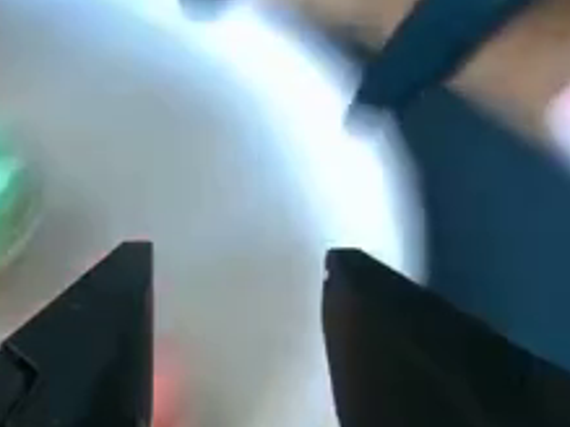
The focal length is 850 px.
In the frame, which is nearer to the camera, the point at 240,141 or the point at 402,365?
the point at 402,365

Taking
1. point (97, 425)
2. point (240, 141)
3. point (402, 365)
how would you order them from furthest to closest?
point (240, 141)
point (402, 365)
point (97, 425)

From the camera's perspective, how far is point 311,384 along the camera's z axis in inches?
8.45

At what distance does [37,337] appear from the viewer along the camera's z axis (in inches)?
2.98

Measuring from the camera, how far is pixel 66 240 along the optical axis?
0.226m

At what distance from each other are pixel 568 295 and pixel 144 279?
200 mm

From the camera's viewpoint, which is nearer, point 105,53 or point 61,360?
point 61,360

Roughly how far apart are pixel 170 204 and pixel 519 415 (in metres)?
0.180

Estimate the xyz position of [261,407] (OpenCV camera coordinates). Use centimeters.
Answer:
(-0.7, 4.7, 21.2)

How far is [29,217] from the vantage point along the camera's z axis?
222 millimetres

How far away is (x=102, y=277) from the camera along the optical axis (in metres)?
0.093

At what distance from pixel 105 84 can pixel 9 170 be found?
5.4 centimetres

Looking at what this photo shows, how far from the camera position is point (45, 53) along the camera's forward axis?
252mm

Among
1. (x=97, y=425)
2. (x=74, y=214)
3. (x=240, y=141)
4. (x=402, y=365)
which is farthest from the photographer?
(x=240, y=141)

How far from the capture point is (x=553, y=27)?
0.342 meters

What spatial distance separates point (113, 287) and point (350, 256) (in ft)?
0.102

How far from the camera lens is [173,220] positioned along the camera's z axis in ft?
0.782

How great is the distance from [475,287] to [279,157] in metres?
0.069

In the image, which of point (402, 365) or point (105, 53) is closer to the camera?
point (402, 365)

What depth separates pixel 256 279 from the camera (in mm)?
232

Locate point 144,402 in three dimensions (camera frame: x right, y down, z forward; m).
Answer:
(-0.015, 0.020, 0.092)

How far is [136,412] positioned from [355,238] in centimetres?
15.3

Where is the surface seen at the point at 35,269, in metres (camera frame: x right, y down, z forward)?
(-0.066, 0.015, 0.219)
